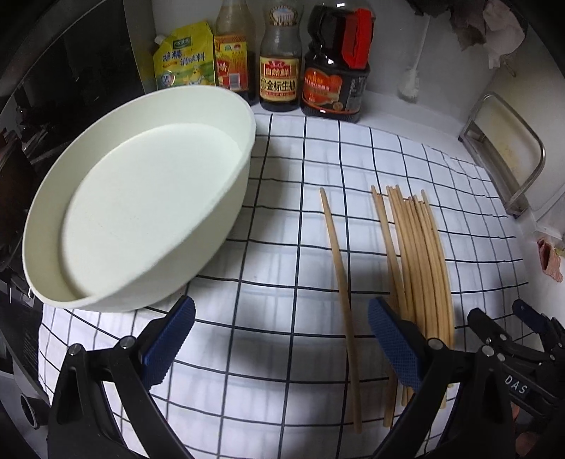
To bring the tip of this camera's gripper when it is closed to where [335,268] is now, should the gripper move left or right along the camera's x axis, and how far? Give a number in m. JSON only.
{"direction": "right", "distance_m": 0.047}

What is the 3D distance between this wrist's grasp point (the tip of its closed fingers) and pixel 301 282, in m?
0.050

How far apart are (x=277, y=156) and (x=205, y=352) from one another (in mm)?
223

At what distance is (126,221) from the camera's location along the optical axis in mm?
173

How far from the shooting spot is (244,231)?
199 mm

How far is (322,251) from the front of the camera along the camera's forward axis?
0.630ft

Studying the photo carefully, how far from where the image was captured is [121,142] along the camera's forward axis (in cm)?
23.7

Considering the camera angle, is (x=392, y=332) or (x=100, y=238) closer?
(x=392, y=332)

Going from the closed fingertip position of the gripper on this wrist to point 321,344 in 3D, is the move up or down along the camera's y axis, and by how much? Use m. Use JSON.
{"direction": "down", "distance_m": 0.049}

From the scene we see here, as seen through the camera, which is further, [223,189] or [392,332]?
[223,189]

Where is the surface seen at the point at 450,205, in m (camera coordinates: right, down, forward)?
(0.229, -0.043, 0.228)

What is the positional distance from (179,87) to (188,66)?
0.126 metres

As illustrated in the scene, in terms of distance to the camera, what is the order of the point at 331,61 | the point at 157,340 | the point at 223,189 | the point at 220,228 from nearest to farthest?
the point at 157,340
the point at 223,189
the point at 220,228
the point at 331,61

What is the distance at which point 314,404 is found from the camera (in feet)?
0.418

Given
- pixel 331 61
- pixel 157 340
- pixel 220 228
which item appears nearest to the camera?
pixel 157 340

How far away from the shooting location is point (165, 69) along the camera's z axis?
0.263 meters

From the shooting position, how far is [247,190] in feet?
0.734

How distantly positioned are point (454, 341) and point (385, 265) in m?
0.115

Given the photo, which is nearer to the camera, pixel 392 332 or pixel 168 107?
pixel 392 332

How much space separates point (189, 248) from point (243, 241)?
8.1cm

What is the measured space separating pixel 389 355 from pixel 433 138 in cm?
42.9

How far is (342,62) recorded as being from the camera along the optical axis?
21.1 centimetres

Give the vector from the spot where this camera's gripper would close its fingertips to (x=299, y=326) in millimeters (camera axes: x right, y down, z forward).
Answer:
(14, 35, 29)

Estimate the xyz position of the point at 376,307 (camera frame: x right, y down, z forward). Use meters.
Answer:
(0.048, 0.035, 0.098)

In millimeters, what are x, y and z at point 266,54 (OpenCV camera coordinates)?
(-22, -264, 229)

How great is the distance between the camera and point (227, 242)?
7.61 inches

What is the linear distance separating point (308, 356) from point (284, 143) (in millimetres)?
241
